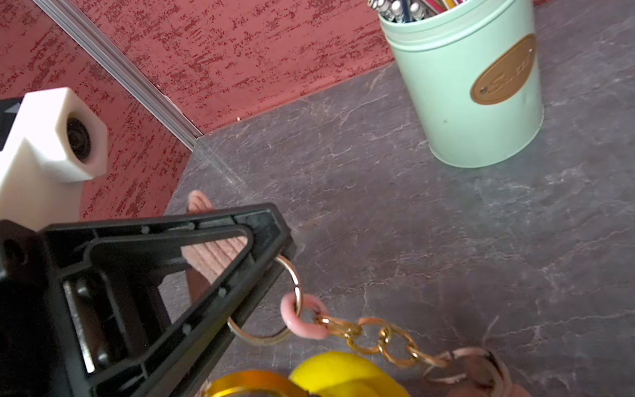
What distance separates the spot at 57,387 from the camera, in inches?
Approximately 3.4 in

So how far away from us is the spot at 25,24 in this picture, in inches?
Approximately 21.4 in

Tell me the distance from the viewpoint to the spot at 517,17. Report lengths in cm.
Approximately 26.2 cm

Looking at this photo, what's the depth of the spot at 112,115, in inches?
Approximately 25.5 in

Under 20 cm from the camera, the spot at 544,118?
No

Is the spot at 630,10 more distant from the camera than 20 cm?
Yes

